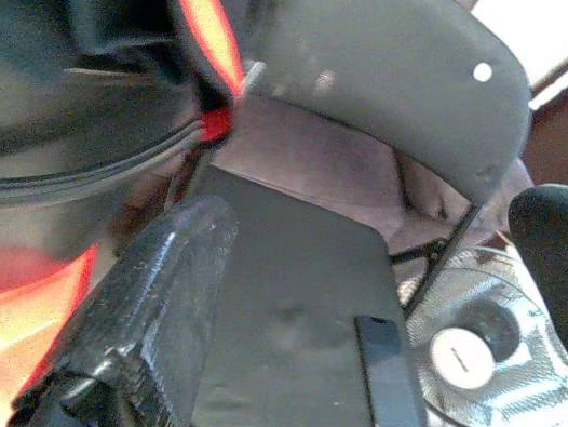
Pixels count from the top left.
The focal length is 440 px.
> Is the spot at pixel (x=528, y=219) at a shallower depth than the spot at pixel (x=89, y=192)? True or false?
True
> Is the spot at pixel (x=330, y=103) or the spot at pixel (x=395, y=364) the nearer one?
The spot at pixel (x=330, y=103)
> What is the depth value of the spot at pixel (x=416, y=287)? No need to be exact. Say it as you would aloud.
Seventy-seven centimetres
